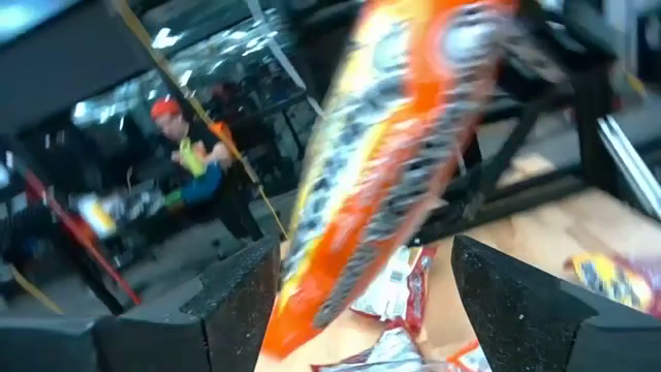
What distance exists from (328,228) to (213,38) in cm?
353.3

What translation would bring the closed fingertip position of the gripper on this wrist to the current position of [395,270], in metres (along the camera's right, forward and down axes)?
(0.081, 0.386, 0.101)

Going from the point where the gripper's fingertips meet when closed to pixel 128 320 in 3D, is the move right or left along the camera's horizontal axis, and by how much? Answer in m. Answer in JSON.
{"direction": "left", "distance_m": 0.035}

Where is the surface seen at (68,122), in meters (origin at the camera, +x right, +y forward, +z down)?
(-2.244, 2.801, -0.568)

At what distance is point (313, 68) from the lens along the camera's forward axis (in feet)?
1.483

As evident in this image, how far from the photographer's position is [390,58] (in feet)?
0.287

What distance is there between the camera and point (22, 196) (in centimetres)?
184.4

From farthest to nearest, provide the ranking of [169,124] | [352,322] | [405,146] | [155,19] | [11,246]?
[155,19] → [169,124] → [11,246] → [352,322] → [405,146]

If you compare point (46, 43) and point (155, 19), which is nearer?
point (46, 43)

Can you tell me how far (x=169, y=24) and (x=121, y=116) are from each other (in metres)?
0.950

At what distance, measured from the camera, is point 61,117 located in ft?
9.104

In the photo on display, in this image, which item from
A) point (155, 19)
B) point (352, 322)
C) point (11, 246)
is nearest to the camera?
point (352, 322)

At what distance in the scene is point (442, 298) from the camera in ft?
1.537

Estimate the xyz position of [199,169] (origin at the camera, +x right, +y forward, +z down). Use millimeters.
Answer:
(-886, 2210, -129)

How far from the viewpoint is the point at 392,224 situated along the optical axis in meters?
0.099

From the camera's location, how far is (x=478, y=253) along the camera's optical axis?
0.090 metres

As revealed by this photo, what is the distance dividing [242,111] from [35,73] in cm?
163.6

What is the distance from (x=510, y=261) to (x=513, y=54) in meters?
0.157

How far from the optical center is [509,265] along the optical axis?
82 millimetres

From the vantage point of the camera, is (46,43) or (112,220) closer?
(112,220)

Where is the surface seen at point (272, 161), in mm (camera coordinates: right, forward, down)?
(-667, 3632, -301)

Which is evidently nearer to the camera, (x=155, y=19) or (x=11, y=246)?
(x=11, y=246)

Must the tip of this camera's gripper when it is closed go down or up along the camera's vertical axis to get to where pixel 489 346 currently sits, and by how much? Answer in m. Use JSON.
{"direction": "down", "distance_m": 0.021}

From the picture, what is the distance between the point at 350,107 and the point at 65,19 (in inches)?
136.63

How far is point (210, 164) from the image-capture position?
7.511ft

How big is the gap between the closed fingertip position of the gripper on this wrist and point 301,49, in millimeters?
382

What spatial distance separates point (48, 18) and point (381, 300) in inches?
133.70
